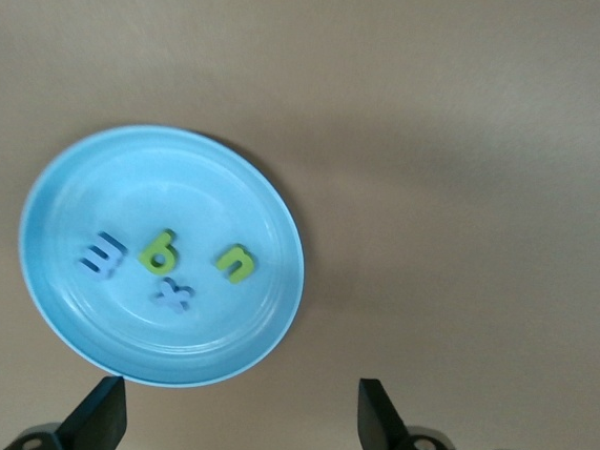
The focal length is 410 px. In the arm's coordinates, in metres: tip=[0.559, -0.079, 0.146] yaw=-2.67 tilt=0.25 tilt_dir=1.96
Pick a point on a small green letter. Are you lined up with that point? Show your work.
Small green letter: at (160, 254)
Spot straight below the gripper: (256, 268)
Error right in the image ≈ -0.071 m
Error up in the image ≈ 0.010 m
Image right, in the arm's axes = (cos(yaw), sin(yaw)) = (cos(-2.67), sin(-2.67)) = (-0.891, -0.454)
Image up, in the arm's axes = (-sin(yaw), cos(yaw)) = (0.454, -0.891)
Move = error right × image right + error up × image up = -0.071 × (-0.891, -0.454) + 0.010 × (0.454, -0.891) = (0.068, 0.023) m
New position = tip + move = (0.559, -0.079) + (0.068, 0.023) = (0.627, -0.056) m
Length of the move = √(0.068² + 0.023²) = 0.072 m
Lined up (within 0.02 m)? 0.072 ≥ 0.02, so no
